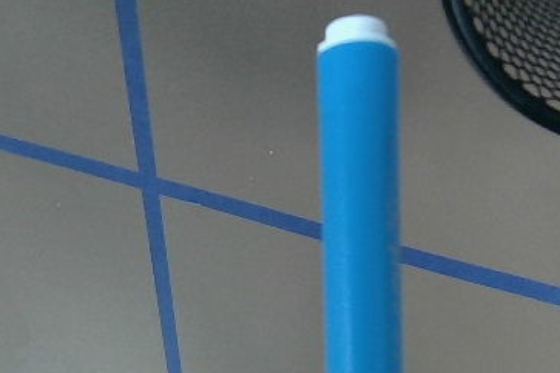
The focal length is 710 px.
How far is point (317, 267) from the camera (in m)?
0.349
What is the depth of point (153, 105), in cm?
32.3
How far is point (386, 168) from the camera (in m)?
0.122
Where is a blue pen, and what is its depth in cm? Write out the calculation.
Position in the image: (357, 54)
Opposite edges: (326, 336), (400, 335)
Size in pixels = √((400 − 326)² + (336 − 335)²) = 74 px
True size ≈ 1.3 cm
Depth = focal length × true size ÷ size in pixels = 710 × 1.3 ÷ 74 = 12.5 cm
